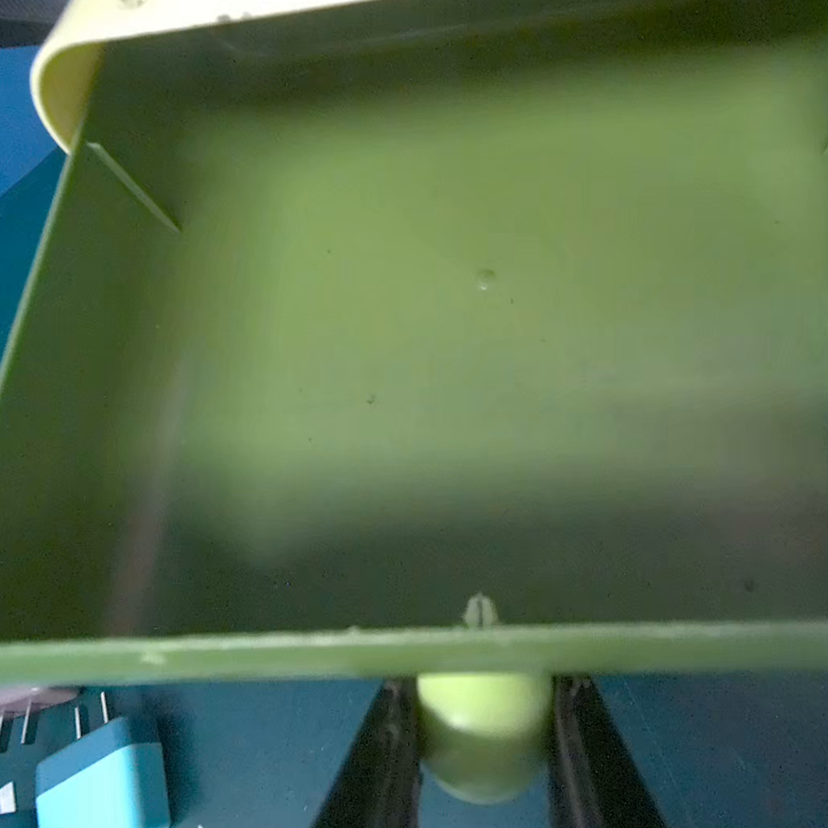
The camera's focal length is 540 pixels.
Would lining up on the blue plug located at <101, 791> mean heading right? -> no
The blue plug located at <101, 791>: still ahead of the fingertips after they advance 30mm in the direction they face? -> yes
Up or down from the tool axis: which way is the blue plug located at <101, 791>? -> down
